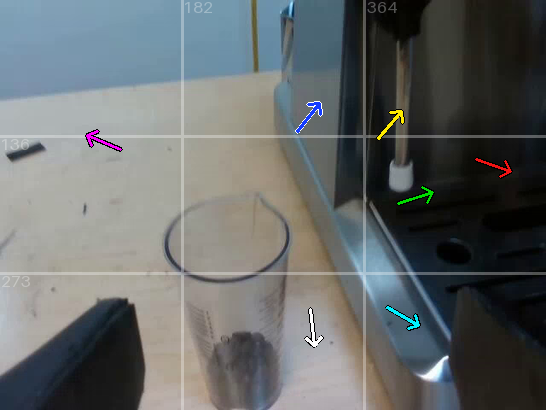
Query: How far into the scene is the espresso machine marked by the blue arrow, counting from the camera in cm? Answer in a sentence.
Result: As far as I can tell, the espresso machine marked by the blue arrow is 32.3cm from the camera.
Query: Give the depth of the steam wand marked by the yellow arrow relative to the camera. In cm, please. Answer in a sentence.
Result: The depth at the steam wand marked by the yellow arrow is 26.5cm.
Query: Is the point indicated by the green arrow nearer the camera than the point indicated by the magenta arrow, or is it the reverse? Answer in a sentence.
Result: Checking the point indicated by the green arrow against the point indicated by the magenta arrow, the one with less depth is the point indicated by the green arrow.
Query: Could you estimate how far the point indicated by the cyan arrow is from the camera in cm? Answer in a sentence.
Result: The camera sees the point indicated by the cyan arrow at a depth of 25.0cm.
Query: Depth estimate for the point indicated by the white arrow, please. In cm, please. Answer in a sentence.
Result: As far as I can tell, the point indicated by the white arrow is 30.7cm from the camera.
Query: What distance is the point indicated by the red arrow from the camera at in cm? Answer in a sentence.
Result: The point indicated by the red arrow appears at a camera distance of 34.1cm.
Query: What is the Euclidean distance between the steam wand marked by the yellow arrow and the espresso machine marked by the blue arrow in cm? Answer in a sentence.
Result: The vector from the steam wand marked by the yellow arrow to the espresso machine marked by the blue arrow has a length of 7.1cm.
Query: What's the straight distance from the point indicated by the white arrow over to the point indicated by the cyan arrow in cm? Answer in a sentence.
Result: The Euclidean distance from the point indicated by the white arrow to the point indicated by the cyan arrow measures 7.8cm.
